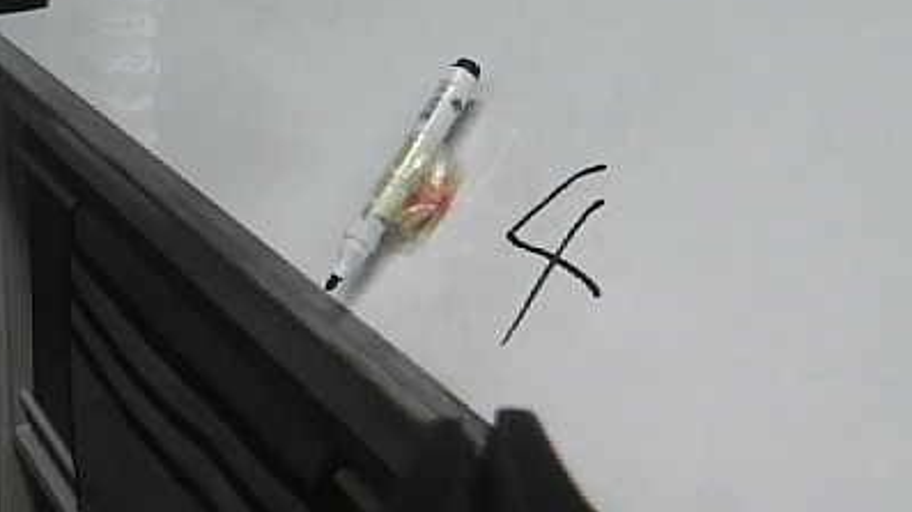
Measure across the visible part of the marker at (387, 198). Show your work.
True span ≈ 12.7 cm
Edges: (331, 290), (473, 62)
Apparent span = √((473 - 331)² + (290 - 62)²) = 269 px
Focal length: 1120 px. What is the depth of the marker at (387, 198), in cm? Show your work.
Distance from the camera = focal length × true span / apparent span = 1120 × 12.7 / 269 = 52.9 cm
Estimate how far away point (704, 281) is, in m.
0.425
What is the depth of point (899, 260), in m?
0.390
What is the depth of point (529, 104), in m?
0.530
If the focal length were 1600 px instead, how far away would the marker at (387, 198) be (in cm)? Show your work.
Distance from the camera = focal length × true span / apparent span = 1600 × 12.7 / 269 = 75.5 cm
